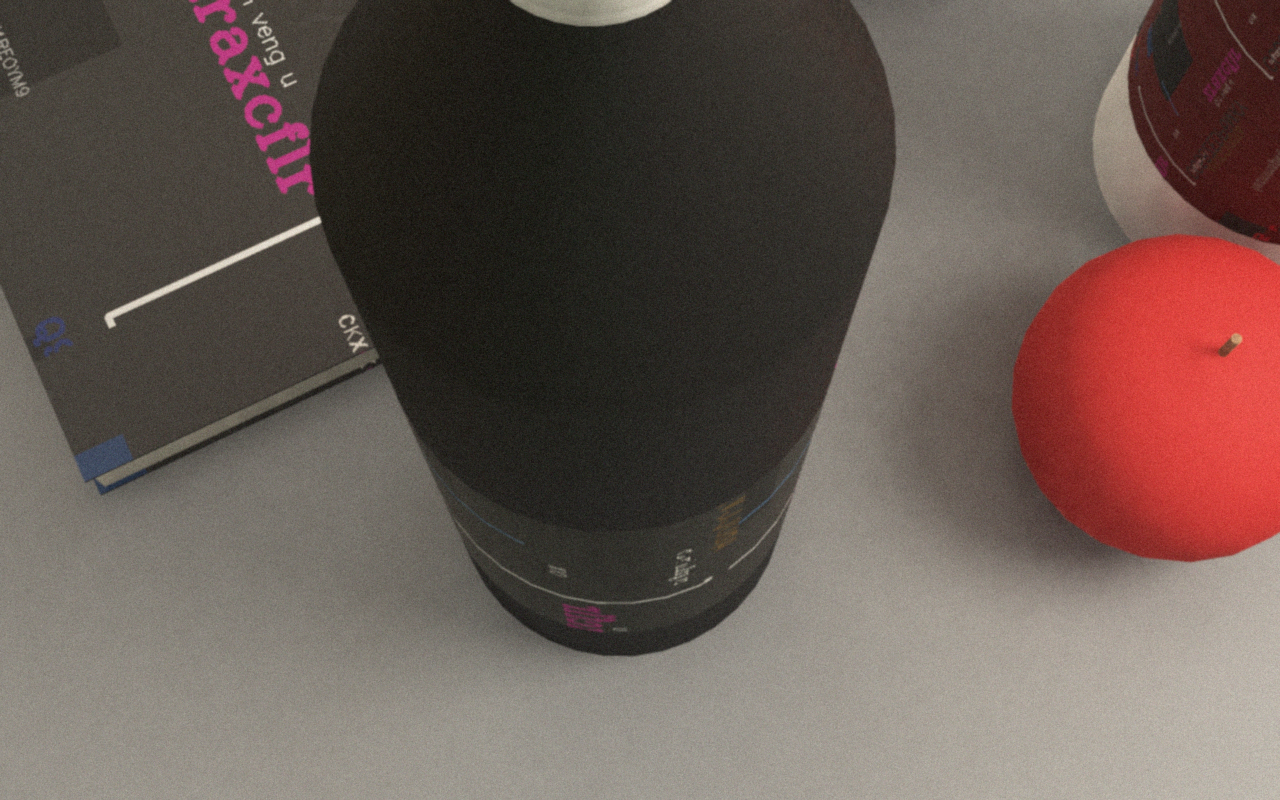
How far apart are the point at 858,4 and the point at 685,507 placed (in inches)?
10.14

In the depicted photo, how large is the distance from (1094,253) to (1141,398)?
96 mm

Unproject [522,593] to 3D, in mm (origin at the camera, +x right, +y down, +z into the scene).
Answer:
(-28, 45, 432)

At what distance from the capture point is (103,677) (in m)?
0.48

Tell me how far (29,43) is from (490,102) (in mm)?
336

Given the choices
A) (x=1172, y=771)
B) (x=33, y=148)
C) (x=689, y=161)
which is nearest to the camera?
(x=689, y=161)

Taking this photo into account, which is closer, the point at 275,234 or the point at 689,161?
the point at 689,161

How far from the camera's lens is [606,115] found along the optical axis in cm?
22.5

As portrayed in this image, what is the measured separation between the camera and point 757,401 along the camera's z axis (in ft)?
0.92

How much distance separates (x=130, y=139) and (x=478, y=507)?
8.40 inches

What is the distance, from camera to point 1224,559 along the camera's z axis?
49.4 centimetres

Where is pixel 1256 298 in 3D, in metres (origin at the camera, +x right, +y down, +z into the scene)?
(0.146, -0.024, 0.436)

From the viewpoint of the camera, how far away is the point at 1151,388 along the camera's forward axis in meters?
0.43

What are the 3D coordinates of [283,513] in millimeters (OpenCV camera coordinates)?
(-96, 31, 498)

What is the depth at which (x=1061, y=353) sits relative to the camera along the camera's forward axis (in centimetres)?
44.7

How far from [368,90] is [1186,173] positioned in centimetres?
28.0

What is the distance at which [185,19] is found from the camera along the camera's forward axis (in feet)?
1.71

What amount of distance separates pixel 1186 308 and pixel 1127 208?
0.08 metres

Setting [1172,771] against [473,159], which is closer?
[473,159]

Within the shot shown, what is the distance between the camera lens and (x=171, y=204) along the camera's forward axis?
50.6 cm

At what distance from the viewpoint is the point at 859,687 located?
48.4 cm

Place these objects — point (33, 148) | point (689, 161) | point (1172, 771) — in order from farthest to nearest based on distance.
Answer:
point (33, 148)
point (1172, 771)
point (689, 161)
